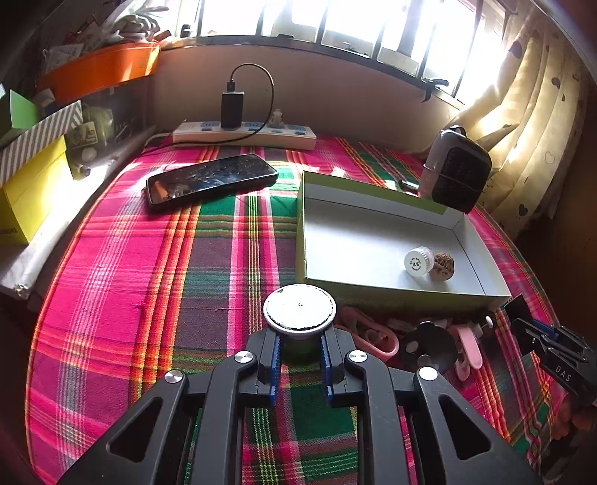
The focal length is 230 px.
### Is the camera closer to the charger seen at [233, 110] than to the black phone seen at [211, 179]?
No

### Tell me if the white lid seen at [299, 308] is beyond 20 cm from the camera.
No

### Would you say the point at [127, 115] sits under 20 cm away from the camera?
No

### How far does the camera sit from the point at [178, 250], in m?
0.182 m, roughly.

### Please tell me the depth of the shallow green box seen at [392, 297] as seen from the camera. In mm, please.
I'd say 153 mm.

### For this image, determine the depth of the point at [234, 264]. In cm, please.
It's roughly 18.4 cm from the lens.

